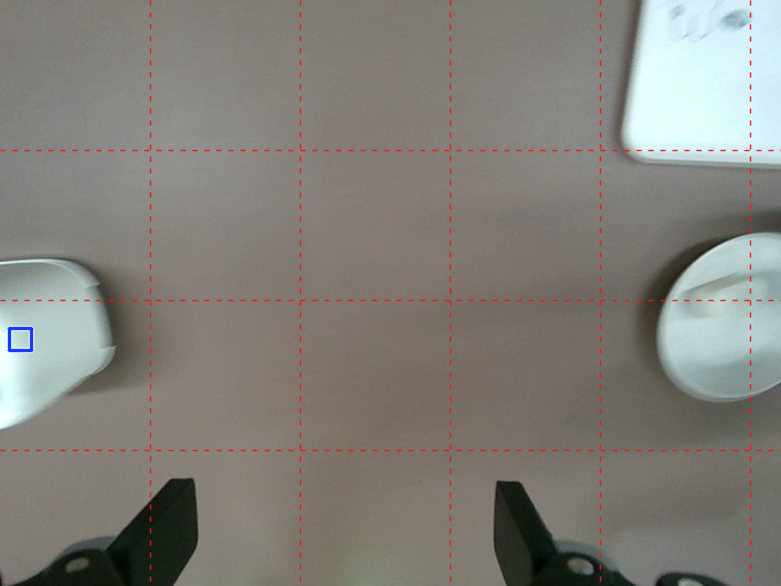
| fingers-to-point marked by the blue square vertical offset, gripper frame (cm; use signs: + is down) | -2.3 |
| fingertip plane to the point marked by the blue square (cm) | 26.1 |
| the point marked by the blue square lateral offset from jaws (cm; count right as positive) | -29.0 |
